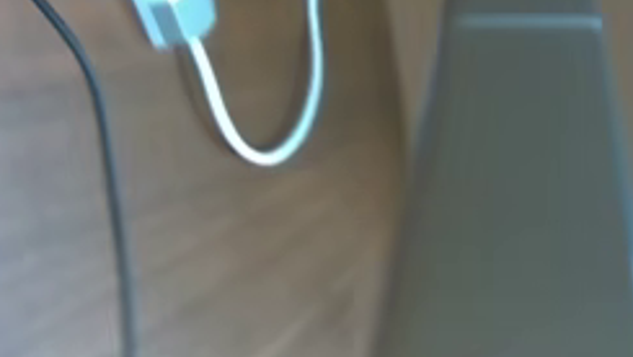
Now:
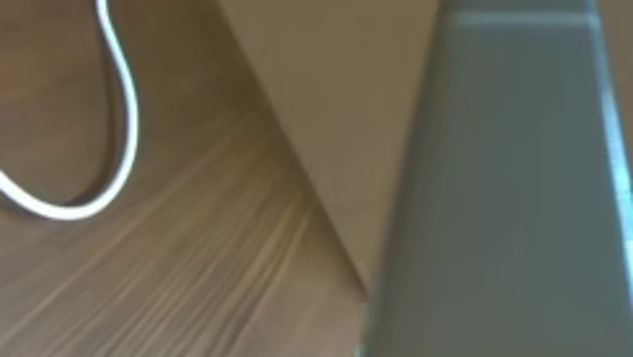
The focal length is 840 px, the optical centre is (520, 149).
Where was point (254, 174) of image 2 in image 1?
[382, 178]
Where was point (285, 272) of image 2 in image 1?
[384, 275]
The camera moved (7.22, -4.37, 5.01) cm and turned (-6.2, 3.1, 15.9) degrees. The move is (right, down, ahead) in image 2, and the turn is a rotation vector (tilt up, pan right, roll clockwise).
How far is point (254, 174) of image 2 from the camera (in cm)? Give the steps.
Match in image 1: (382, 178)
Lens distortion: small
With the camera's turn undone = (382, 178) rotated by (6.2, -3.1, -15.9) degrees = (336, 131)
Disparity in x = 336 - 254 = 82 px
Pixels from centre = 336 - 520 = -184 px
Depth = (focal length * move right - pixels from centre * move ahead) / disparity = (840 * 7.22 - (-184) * 5.01) / 82 = (6064.8 - (-921.84)) / 82 = 6986.64 / 82 = 85.2 cm
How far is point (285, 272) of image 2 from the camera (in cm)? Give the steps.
Match in image 1: (384, 275)
Lens distortion: small
With the camera's turn undone = (384, 275) rotated by (6.2, -3.1, -15.9) degrees = (367, 223)
Disparity in x = 367 - 285 = 82 px
Pixels from centre = 367 - 520 = -153 px
Depth = (focal length * move right - pixels from centre * move ahead) / disparity = (840 * 7.22 - (-153) * 5.01) / 82 = (6064.8 - (-766.53)) / 82 = 6831.33 / 82 = 83.3 cm
